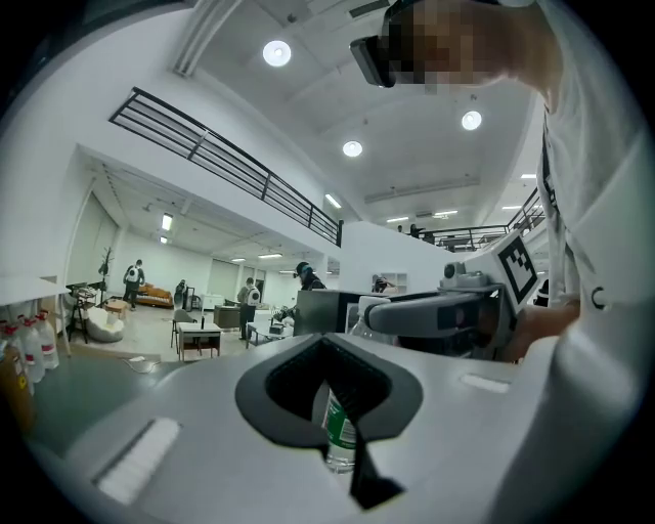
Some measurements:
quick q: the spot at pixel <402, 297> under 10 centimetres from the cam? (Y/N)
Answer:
N.
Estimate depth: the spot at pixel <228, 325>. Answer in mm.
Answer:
4256 millimetres.
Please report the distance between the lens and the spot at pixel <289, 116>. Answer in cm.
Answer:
311.5 centimetres.
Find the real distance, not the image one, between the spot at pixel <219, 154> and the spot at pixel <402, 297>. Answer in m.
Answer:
3.460 metres.
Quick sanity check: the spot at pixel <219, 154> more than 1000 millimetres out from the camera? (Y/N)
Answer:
Y.
